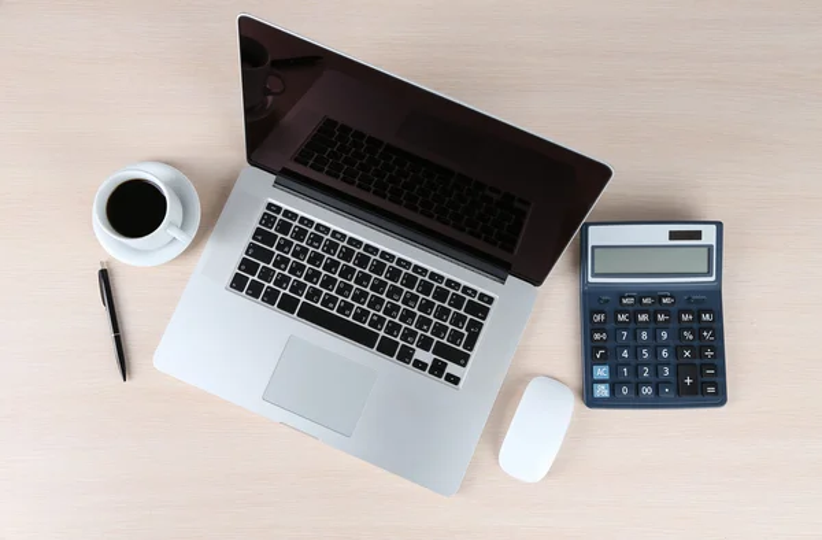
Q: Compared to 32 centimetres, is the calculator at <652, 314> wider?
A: no
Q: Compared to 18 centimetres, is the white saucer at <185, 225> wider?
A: no
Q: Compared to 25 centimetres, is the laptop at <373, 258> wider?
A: yes
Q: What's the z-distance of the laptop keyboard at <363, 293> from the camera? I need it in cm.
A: 111.5 centimetres
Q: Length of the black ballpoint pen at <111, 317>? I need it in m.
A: 0.133 metres
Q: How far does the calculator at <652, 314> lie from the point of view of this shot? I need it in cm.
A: 110.6 centimetres
